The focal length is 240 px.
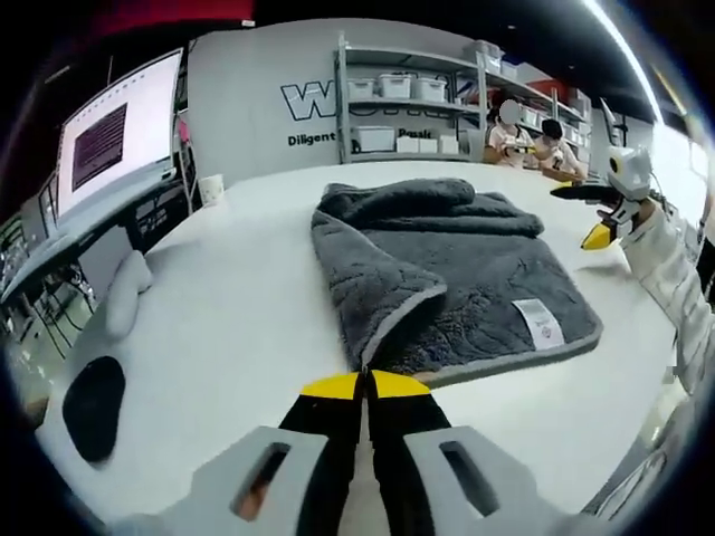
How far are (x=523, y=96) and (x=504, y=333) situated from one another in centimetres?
423.2

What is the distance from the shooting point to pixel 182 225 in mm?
439

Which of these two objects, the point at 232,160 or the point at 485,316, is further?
the point at 232,160

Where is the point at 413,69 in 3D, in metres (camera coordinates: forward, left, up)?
(2.090, -0.641, 2.432)

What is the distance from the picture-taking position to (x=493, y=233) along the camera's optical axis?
27.3 cm

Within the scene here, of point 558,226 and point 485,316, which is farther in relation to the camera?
point 558,226

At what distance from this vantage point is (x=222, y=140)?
2005 mm

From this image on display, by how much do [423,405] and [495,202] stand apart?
34.0 cm

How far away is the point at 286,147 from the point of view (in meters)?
2.345

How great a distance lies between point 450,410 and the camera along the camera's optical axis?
0.101 meters

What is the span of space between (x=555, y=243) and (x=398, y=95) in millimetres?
2190

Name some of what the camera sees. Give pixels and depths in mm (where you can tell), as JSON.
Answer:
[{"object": "paper cup", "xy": [212, 188], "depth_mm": 544}, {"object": "white table", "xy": [223, 324], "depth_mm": 165}, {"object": "monitor", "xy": [117, 140]}, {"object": "grey towel", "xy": [458, 262], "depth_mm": 219}, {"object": "white label", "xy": [544, 325], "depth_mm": 134}]

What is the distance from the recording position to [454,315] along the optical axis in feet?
0.514

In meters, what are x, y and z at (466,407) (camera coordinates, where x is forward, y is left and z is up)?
(0.101, -0.056, -0.074)

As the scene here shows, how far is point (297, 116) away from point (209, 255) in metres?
2.607

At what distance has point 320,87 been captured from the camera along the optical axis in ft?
6.826

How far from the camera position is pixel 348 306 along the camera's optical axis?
0.161 meters

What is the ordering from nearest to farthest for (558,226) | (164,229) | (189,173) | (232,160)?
(558,226), (164,229), (189,173), (232,160)
